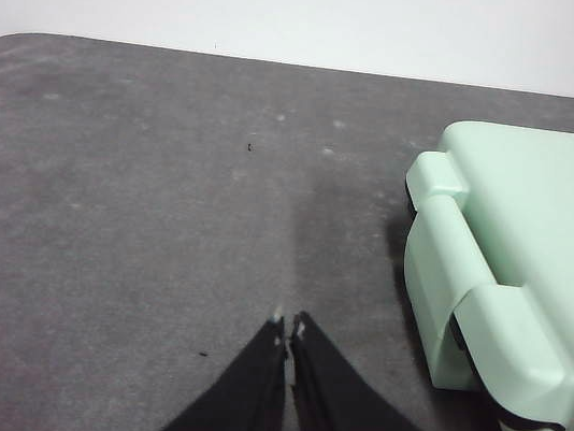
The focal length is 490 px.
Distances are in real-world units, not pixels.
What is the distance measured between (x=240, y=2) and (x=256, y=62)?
0.079 meters

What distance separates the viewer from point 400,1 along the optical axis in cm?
64.4

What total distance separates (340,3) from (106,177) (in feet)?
1.376

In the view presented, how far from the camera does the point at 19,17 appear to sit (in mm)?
660

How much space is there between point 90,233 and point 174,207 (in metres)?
0.062

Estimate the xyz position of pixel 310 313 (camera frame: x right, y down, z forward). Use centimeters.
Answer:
(1.4, 5.8, 29.0)

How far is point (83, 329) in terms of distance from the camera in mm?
260

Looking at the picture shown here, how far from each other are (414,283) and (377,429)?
21.6cm

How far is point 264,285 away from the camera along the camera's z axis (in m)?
0.305

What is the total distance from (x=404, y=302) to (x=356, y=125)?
0.273 metres

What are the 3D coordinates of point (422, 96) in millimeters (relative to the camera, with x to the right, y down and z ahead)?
(177, -156, 637)

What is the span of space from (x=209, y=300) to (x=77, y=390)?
84 millimetres

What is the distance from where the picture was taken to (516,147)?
1.005ft

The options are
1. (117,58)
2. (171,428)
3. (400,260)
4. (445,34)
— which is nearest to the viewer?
(171,428)

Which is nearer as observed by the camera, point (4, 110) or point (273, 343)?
point (273, 343)

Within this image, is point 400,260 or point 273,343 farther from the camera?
point 400,260

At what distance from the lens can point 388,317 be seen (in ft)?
0.961

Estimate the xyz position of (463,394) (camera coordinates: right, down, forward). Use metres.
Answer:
(0.091, 0.093, 0.253)

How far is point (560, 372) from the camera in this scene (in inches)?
6.69

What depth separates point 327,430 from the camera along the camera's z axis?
7.4 centimetres

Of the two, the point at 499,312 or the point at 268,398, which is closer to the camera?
the point at 268,398

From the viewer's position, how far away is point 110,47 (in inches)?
25.79

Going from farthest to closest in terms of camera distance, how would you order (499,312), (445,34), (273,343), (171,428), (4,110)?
1. (445,34)
2. (4,110)
3. (499,312)
4. (273,343)
5. (171,428)
